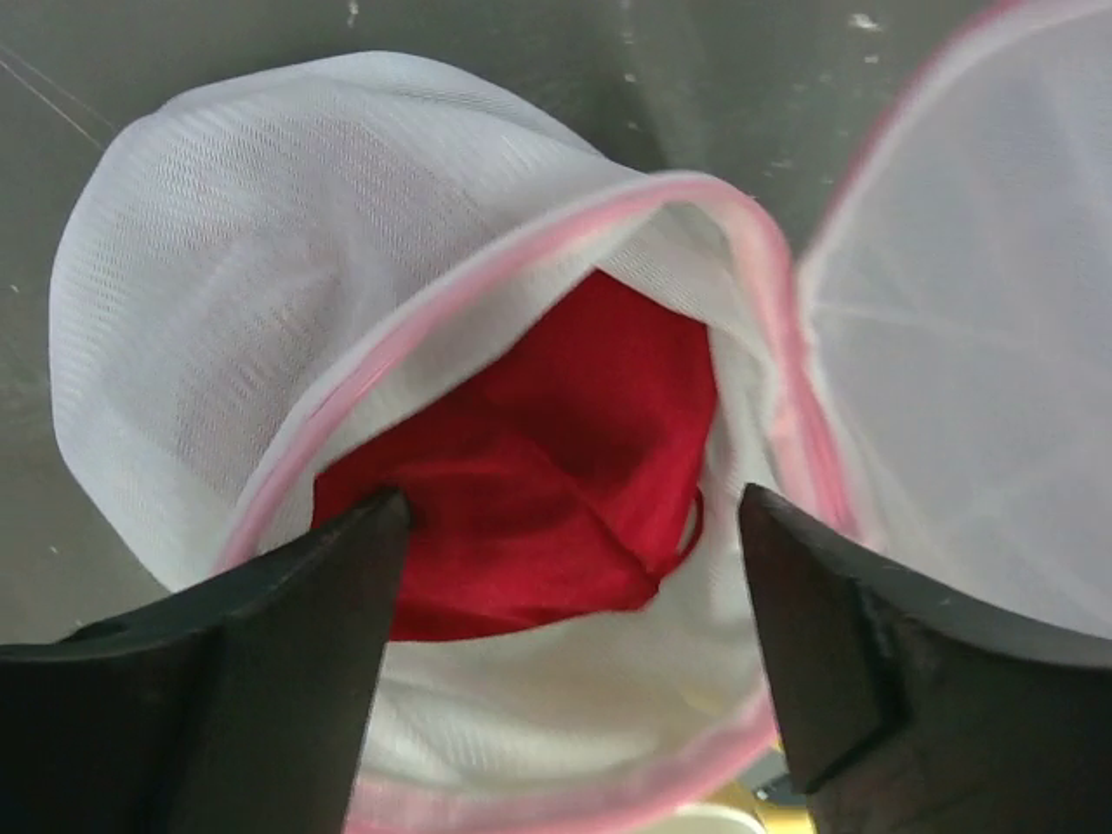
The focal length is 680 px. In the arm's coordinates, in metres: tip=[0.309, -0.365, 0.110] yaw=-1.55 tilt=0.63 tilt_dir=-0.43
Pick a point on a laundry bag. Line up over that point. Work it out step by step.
Laundry bag: pixel (350, 277)
Spot straight below the gripper: (493, 398)
Gap right in the picture ≈ -0.041 m
Gap up in the picture ≈ 0.050 m
Picture right, in the arm's axes = (cos(yaw), sin(yaw)) = (cos(-1.55), sin(-1.55)) = (0.021, -1.000)
Picture up, in the arm's axes = (-sin(yaw), cos(yaw)) = (1.000, 0.021)
Move = gap right × picture right + gap up × picture up = -0.041 × (0.021, -1.000) + 0.050 × (1.000, 0.021) = (0.049, 0.042) m
Goal = tip + move = (0.309, -0.365) + (0.049, 0.042) = (0.358, -0.323) m
Distance to move = √(0.049² + 0.042²) = 0.065 m
Lined up before the move (within 0.02 m)? 0.065 ≥ 0.02, so no
